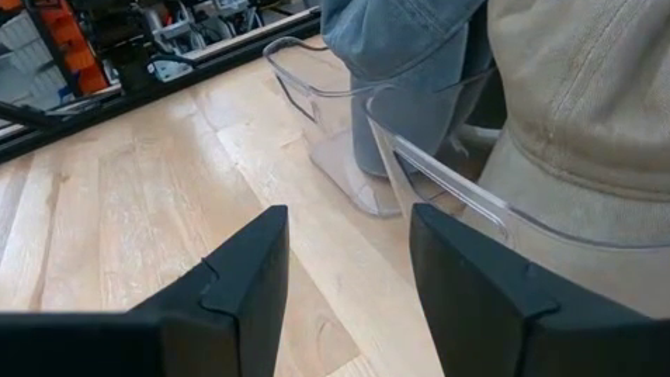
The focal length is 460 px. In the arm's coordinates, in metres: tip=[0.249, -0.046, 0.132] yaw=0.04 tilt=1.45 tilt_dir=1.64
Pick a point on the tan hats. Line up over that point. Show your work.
Tan hats: at (636, 72)
Going straight down, the gripper lands: below the picture
Error right in the picture ~ 0.122 m
Error up in the picture ~ 0.086 m
Picture right, in the arm's axes = (cos(yaw), sin(yaw)) = (cos(0.04), sin(0.04)) = (0.999, 0.040)
Picture up, in the arm's axes = (-sin(yaw), cos(yaw)) = (-0.040, 0.999)
Move = error right * picture right + error up * picture up = 0.122 * (0.999, 0.040) + 0.086 * (-0.040, 0.999) = (0.118, 0.091) m
Goal = tip + move = (0.249, -0.046) + (0.118, 0.091) = (0.367, 0.045) m
Length of the move = sqrt(0.118**2 + 0.091**2) = 0.149 m
Already lined up (within 0.02 m)? 0.149 >= 0.02, so no
